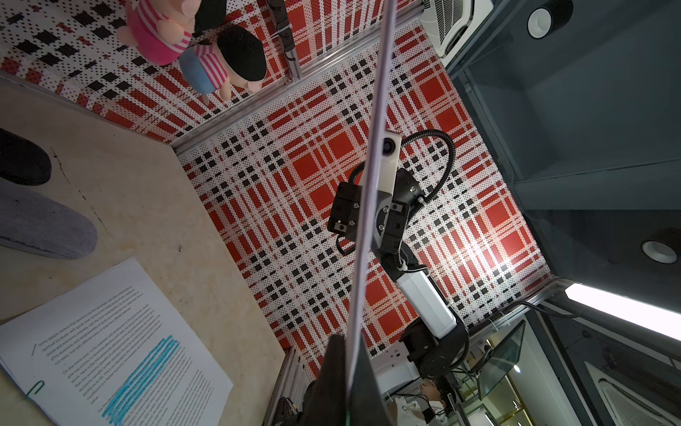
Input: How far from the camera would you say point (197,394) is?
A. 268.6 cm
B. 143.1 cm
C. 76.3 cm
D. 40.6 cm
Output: D
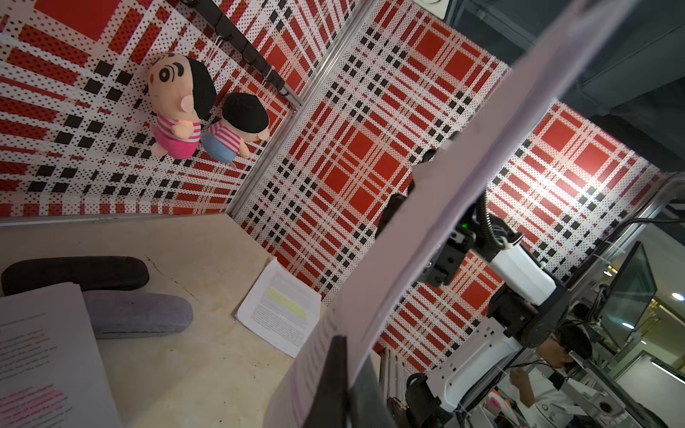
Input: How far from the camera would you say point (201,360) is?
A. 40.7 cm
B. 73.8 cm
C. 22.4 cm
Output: A
